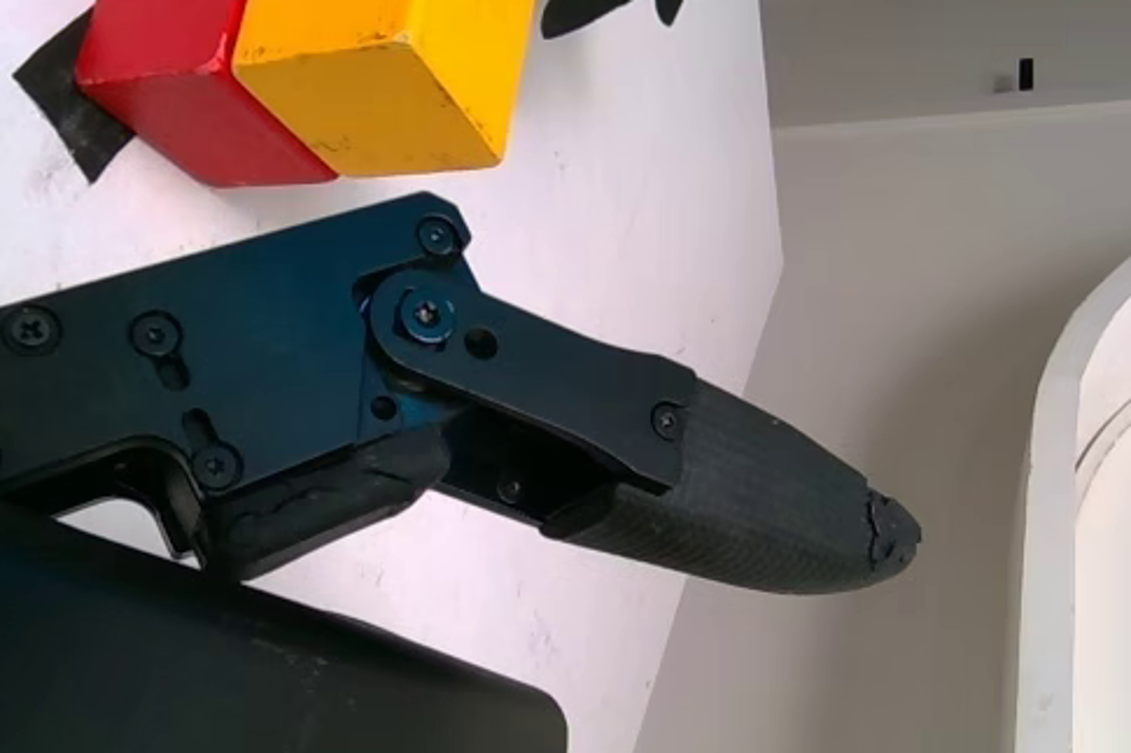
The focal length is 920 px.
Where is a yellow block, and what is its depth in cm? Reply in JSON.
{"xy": [388, 29], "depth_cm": 17.8}
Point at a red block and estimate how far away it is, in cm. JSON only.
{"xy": [190, 38], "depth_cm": 20.2}
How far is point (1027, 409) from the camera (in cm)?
102.3
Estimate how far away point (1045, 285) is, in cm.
112.2
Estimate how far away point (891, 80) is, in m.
1.496
